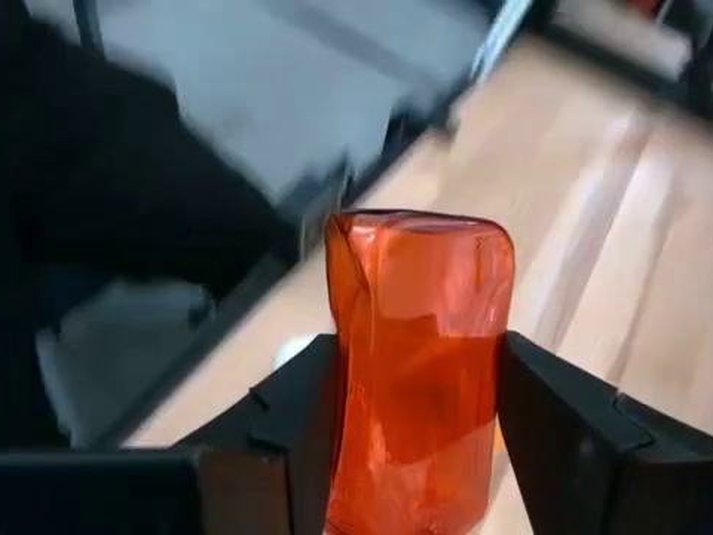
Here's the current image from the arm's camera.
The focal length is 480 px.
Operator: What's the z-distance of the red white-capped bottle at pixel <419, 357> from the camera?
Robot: It's roughly 3.7 inches from the lens.
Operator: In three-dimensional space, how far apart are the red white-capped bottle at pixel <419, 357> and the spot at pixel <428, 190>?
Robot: I'd say 12.2 inches.
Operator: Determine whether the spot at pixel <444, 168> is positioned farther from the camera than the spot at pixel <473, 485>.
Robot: yep
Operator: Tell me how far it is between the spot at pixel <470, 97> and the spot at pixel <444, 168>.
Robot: Close to 4.3 inches.
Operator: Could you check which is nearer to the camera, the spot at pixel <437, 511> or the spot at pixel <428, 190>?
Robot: The spot at pixel <437, 511> sits closer.
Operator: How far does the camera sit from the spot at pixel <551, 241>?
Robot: Approximately 15.0 inches.
